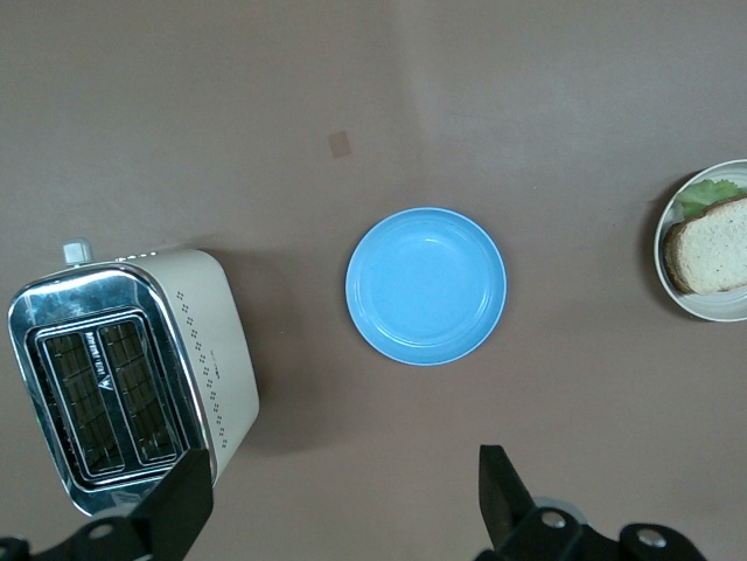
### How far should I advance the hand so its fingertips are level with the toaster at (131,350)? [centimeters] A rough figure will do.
27 cm

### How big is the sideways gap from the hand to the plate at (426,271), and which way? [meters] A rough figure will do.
0.07 m right

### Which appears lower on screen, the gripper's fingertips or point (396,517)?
point (396,517)

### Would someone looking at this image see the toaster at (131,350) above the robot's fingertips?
yes

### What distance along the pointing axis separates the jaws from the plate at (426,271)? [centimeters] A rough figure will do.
41 cm

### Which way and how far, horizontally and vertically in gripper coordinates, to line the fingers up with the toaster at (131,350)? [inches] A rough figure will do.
9 in left, 1 in down

